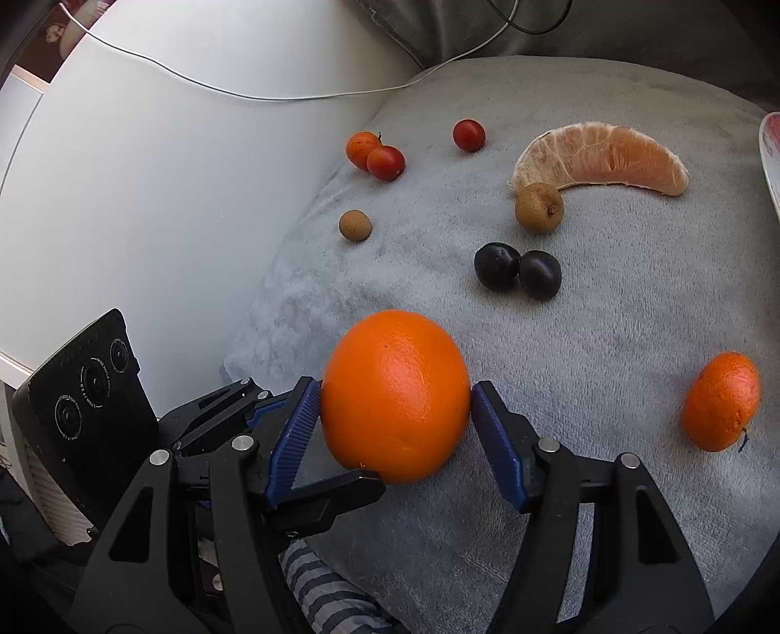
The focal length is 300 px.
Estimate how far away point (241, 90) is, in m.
0.227
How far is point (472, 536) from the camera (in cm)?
10.4
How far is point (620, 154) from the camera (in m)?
0.111
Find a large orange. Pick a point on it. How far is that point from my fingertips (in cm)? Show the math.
Where the fingertips would meet: at (393, 390), depth ≈ 12.9 cm
Large orange: at (395, 390), depth ≈ 10.0 cm
Ahead = object depth − fingertip depth = 10.0 − 12.9 = -2.9 cm
Right of the fingertips ≈ 0.0 cm
Down from the fingertips ≈ -0.8 cm
Distance = √(ahead² + right² + down²) = √((-2.9)² + 0.0² + (-0.8)²) = 3.0 cm
